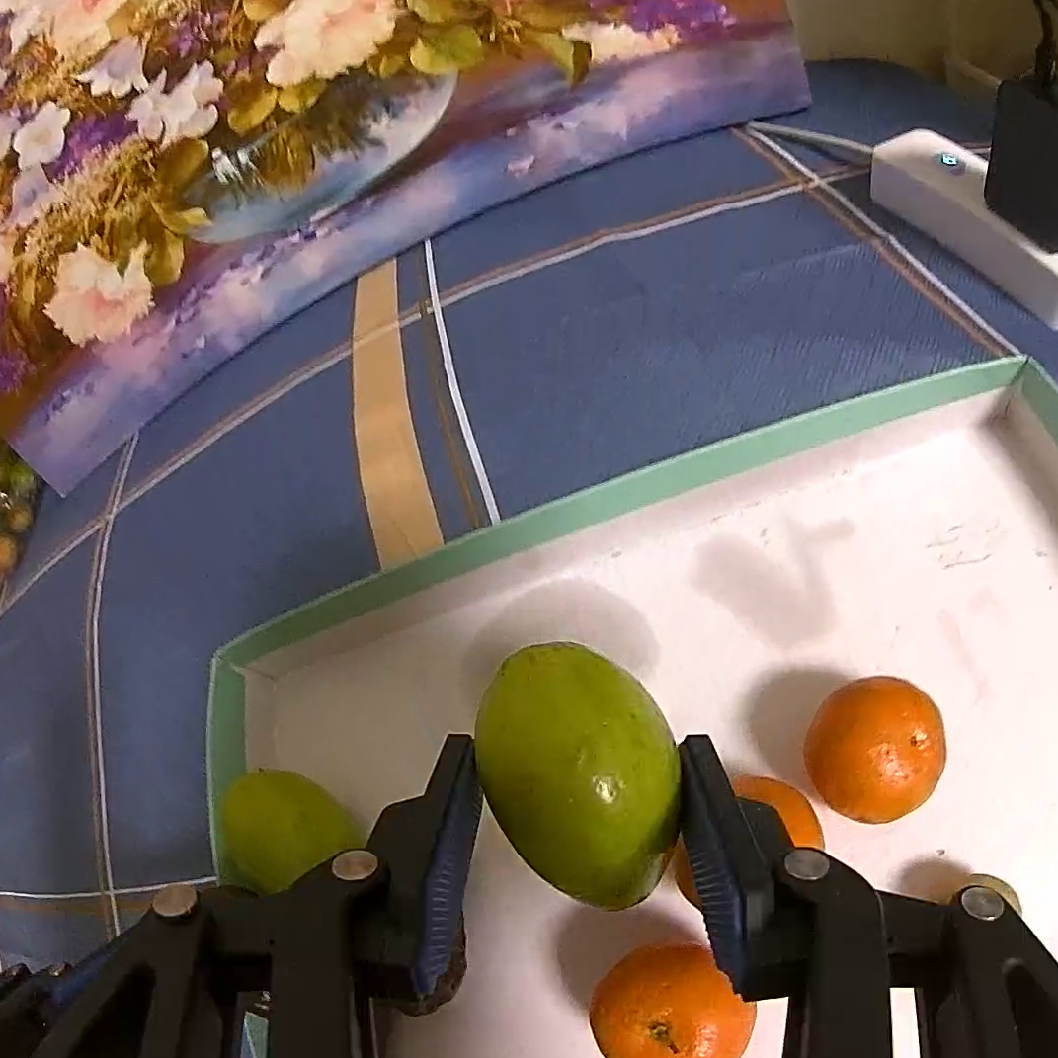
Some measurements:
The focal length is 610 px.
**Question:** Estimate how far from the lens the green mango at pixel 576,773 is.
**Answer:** Its depth is about 9.6 cm.

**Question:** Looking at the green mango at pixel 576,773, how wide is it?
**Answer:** I'd say 3.5 cm.

